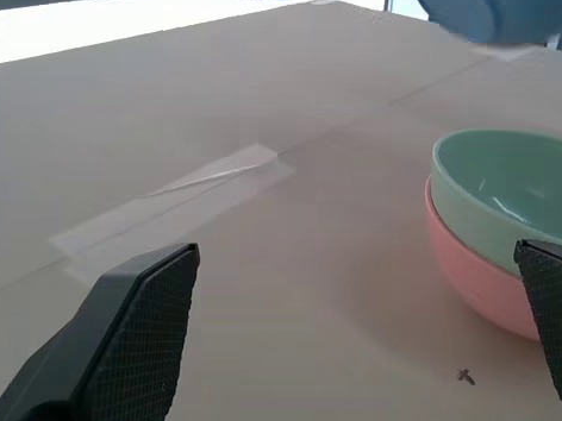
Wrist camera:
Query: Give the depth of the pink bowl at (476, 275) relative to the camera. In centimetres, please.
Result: 22.8 centimetres
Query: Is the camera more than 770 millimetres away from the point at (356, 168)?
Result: No
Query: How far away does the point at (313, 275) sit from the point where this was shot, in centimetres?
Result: 29.9 centimetres
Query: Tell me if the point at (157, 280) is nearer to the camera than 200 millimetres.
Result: Yes
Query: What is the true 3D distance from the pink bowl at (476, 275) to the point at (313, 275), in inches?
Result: 4.1 inches
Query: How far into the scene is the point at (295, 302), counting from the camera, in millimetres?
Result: 280 millimetres
